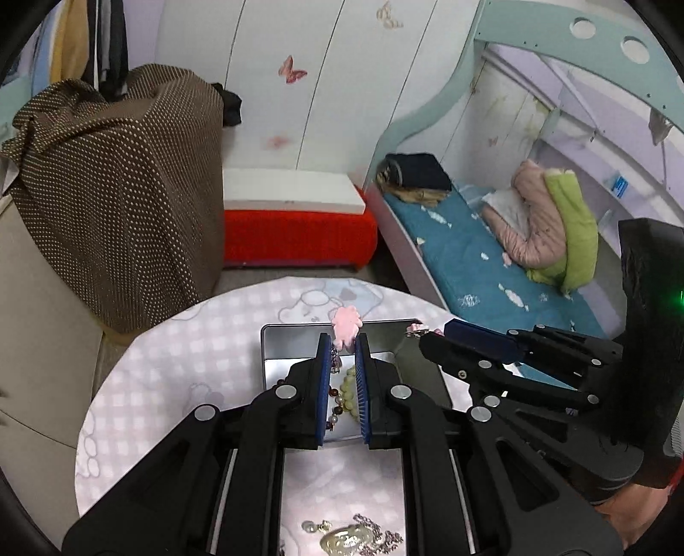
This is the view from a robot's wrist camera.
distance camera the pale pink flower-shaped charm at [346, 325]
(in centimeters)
Approximately 13.6 centimeters.
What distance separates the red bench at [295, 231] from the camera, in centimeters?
Looks like 106.4 centimeters.
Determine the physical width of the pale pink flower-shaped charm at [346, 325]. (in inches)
Around 0.6 inches, I'd say.
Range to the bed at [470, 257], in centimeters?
That's 99.1 centimeters.
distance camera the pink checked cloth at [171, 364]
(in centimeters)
Depth: 20.7 centimeters.
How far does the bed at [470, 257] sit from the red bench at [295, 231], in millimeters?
~734 millimeters
